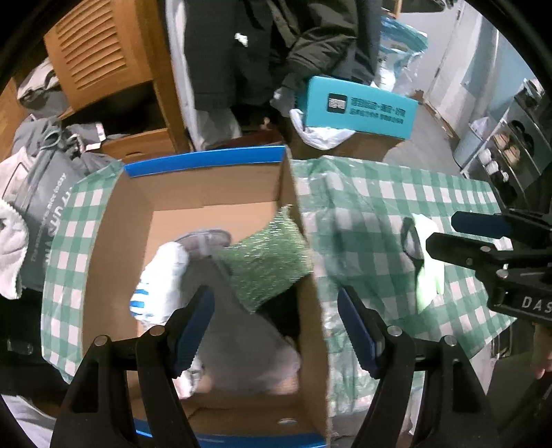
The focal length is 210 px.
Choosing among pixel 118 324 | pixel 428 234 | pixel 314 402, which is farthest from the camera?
pixel 428 234

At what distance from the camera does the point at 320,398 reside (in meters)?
0.132

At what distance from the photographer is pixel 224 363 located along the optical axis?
0.193m

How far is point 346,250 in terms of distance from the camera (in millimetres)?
281

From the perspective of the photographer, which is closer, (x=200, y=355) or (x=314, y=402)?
(x=314, y=402)

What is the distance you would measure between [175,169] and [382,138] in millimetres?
576

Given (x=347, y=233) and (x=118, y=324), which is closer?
(x=118, y=324)

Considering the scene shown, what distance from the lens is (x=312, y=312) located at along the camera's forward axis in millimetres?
171

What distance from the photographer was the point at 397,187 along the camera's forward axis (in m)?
0.354

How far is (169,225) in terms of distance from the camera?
31.0cm

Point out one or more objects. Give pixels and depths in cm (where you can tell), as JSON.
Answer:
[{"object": "open cardboard box", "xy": [204, 160], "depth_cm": 24.1}, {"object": "grey bag", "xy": [45, 193]}, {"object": "grey cloth", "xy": [242, 338], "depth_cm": 20.5}, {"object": "shoe rack", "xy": [511, 148]}, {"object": "green checked tablecloth", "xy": [380, 207], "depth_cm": 33.4}]

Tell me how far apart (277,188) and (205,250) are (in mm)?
142

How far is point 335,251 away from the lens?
0.281 meters

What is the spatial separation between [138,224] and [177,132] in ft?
1.880

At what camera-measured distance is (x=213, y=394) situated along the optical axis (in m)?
0.200

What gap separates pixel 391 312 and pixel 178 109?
0.855 metres

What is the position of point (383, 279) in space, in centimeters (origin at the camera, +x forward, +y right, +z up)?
(27.8, 16.1, -7.0)

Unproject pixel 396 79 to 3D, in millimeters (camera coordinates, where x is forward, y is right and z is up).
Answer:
(419, 355, 446)
